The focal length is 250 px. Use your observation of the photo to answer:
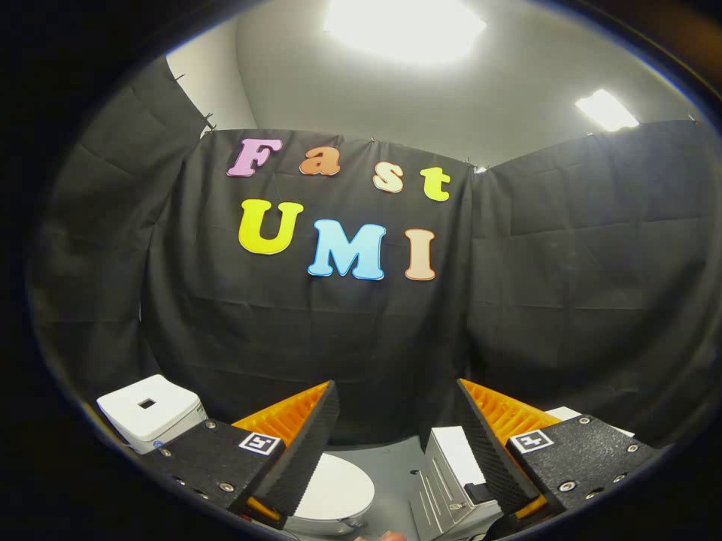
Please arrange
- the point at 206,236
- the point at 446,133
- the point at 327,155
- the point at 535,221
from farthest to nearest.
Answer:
the point at 446,133 > the point at 327,155 > the point at 206,236 > the point at 535,221

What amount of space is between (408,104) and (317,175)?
1904 mm

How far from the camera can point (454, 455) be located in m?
0.373

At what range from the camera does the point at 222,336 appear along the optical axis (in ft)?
3.385

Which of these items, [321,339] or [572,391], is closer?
[572,391]

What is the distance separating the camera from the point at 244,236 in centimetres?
115.8

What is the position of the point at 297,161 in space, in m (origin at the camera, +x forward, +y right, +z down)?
(1.359, -0.417, -0.764)

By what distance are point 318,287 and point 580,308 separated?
109.9 centimetres

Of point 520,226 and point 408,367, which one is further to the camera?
point 408,367

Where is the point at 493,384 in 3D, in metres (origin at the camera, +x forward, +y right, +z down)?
(0.849, 0.558, 0.572)

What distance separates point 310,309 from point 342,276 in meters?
0.237

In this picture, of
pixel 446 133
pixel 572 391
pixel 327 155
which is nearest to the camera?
pixel 572 391

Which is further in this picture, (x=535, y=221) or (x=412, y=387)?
(x=412, y=387)

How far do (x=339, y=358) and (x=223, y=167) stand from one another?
1434 millimetres

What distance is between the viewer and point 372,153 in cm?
145.4

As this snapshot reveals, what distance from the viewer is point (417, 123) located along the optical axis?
7.787 feet

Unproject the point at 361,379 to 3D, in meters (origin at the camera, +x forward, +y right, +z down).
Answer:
(1.102, -0.016, 0.611)

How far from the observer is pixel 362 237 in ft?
4.105

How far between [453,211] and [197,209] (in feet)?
4.970

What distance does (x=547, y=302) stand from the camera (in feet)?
2.369

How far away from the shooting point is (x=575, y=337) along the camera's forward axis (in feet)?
1.851

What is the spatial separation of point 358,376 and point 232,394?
0.681 m

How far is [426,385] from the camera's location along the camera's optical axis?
1.185 meters
